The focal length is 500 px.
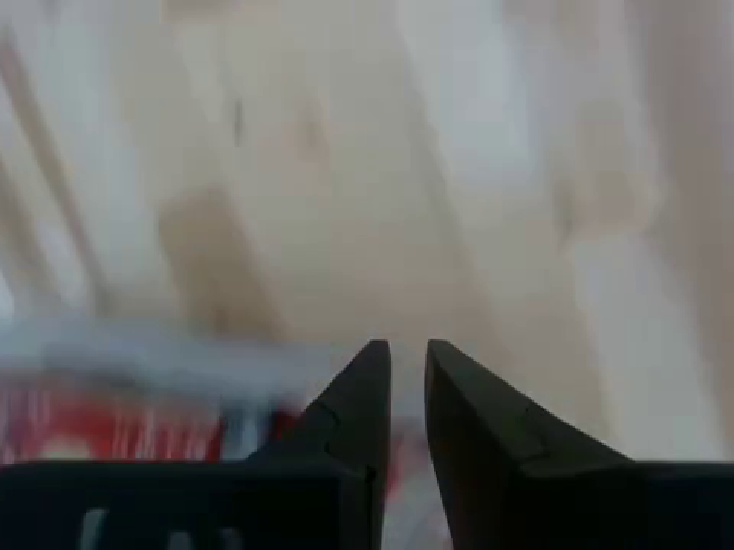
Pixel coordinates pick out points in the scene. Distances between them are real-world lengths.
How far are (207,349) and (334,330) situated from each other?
60 millimetres

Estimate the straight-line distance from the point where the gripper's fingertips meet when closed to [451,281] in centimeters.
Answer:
10.3

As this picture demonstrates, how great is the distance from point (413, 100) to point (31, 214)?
0.185 metres

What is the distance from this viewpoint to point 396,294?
0.211 m

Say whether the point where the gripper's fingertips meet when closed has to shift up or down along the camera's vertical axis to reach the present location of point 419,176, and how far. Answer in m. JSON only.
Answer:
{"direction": "up", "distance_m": 0.060}

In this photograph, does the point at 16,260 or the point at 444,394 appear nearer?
the point at 444,394

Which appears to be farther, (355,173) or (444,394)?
(355,173)

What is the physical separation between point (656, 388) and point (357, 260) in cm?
13.3

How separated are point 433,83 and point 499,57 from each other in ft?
0.091

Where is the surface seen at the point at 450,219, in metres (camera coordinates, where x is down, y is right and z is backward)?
(-0.023, 0.034, -0.206)

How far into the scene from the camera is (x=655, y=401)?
202 mm

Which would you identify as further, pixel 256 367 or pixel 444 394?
pixel 256 367

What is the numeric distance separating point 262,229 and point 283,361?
0.059m

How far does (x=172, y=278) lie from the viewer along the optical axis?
0.224 meters

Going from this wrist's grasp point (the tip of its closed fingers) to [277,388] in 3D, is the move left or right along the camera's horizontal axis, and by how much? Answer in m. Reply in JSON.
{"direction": "left", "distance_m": 0.047}

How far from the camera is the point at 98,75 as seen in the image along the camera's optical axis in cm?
21.9

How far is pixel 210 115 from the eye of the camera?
0.216 meters

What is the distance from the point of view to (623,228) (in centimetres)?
19.9

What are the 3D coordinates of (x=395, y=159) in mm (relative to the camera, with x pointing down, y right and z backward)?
(-48, 12, -207)

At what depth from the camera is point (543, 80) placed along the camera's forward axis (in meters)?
0.198

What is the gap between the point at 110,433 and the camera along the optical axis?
0.208 metres

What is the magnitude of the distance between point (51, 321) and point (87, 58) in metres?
0.123

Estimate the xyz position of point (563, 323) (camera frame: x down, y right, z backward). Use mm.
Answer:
(20, 80, -204)

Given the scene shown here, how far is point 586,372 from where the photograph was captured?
0.669ft

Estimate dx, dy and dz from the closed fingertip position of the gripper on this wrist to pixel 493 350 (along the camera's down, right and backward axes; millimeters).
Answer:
(13, 44, -98)
